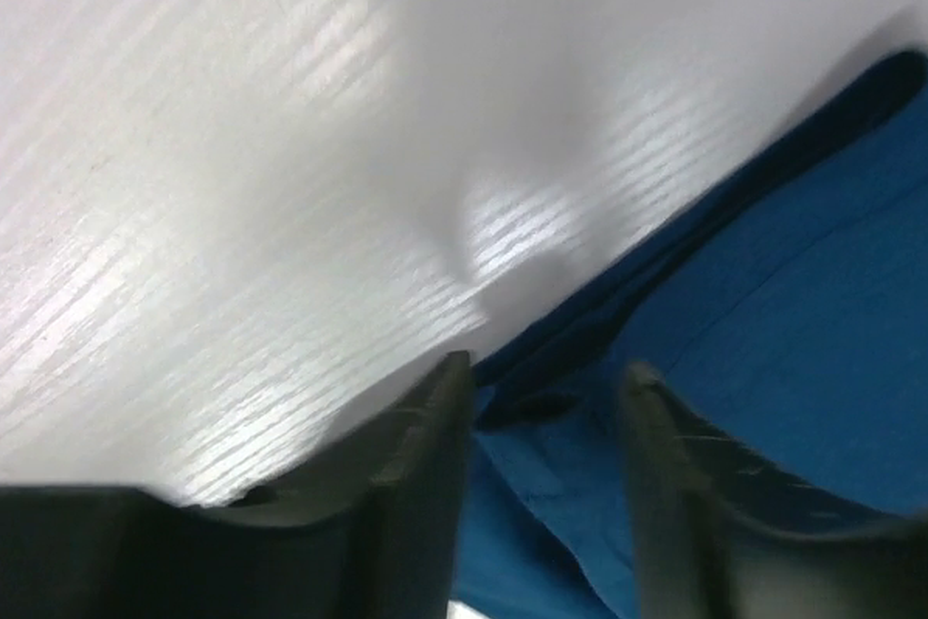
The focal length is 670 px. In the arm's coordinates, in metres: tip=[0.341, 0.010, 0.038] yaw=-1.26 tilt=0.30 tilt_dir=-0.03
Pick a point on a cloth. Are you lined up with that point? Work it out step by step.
Cloth: at (851, 306)
Spot straight below the gripper: (531, 315)
Error right in the picture ≈ 0.080 m
Error up in the picture ≈ 0.002 m
Picture right, in the arm's axes = (cos(yaw), sin(yaw)) = (cos(-1.26), sin(-1.26)) = (0.306, -0.952)
Picture up, in the arm's axes = (-sin(yaw), cos(yaw)) = (0.952, 0.306)
Move = error right · picture right + error up · picture up = 0.080 · (0.306, -0.952) + 0.002 · (0.952, 0.306) = (0.026, -0.076) m
Goal = tip + move = (0.341, 0.010) + (0.026, -0.076) = (0.367, -0.066) m
Length of the move = √(0.026² + (-0.076)²) = 0.080 m
Lined up (within 0.02 m)? 0.080 ≥ 0.02, so no
